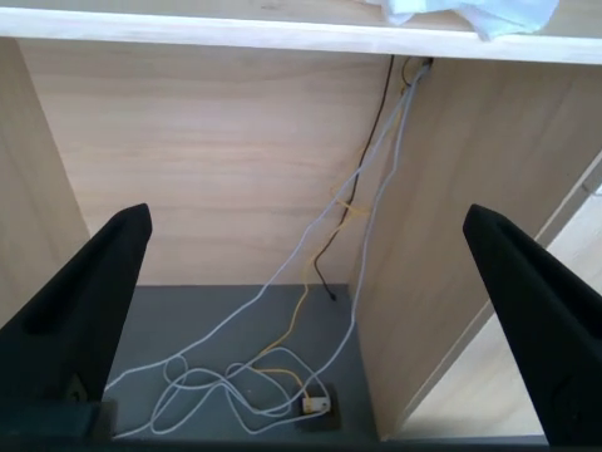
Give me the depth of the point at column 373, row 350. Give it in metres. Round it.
1.07 m
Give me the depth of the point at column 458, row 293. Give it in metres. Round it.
0.68 m
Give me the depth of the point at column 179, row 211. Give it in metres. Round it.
1.04 m
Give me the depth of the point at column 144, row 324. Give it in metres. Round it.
1.14 m
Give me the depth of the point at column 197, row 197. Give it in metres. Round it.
1.01 m
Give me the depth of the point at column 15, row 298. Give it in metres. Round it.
0.72 m
